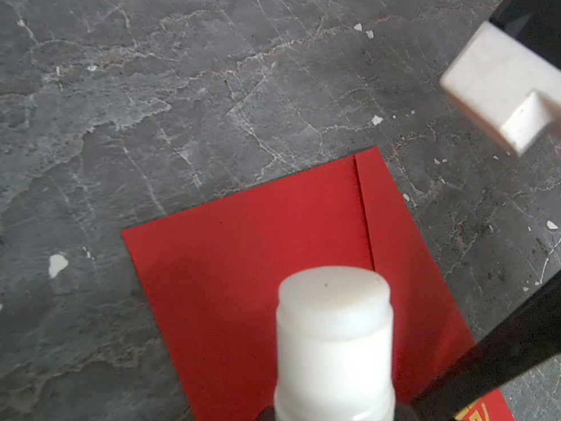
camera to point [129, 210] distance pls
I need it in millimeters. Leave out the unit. 130
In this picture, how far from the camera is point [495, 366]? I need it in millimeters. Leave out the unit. 103
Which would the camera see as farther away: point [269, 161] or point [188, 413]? point [269, 161]
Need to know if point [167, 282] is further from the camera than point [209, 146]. nope
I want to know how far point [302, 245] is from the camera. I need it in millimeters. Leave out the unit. 144
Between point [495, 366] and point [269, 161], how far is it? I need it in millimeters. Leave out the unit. 104
